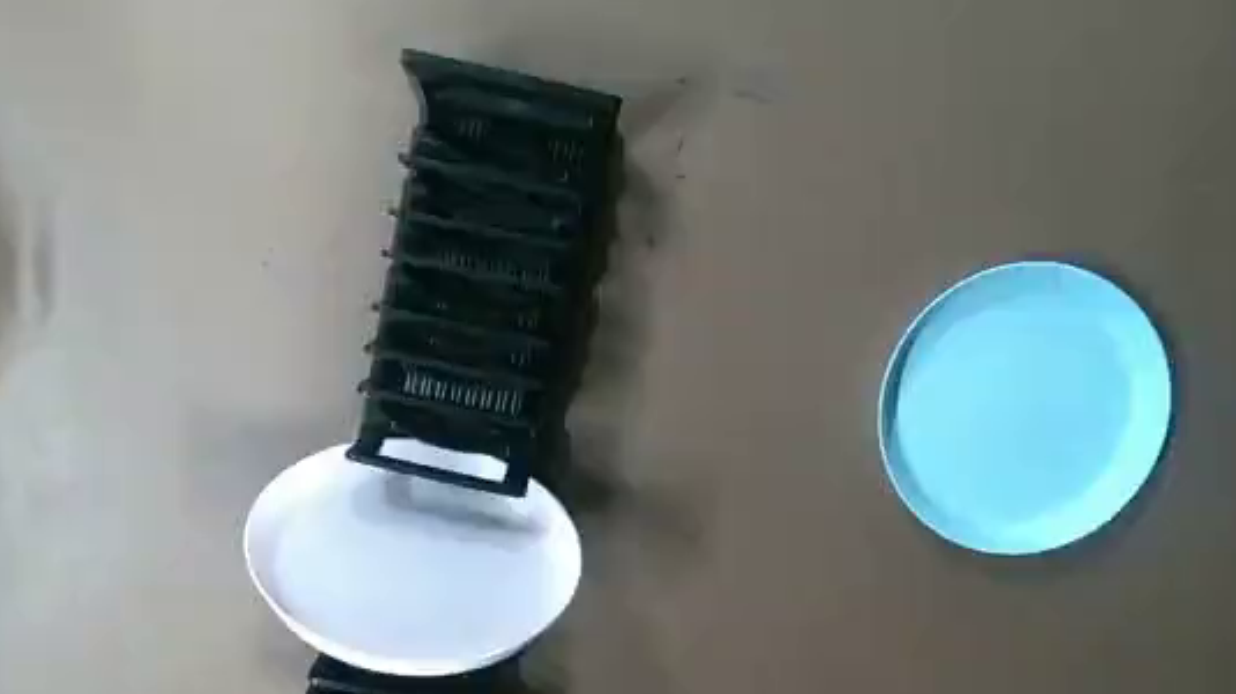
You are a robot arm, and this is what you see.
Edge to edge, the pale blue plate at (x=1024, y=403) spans 184 millimeters.
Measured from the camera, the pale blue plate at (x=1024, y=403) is 575 millimeters away.
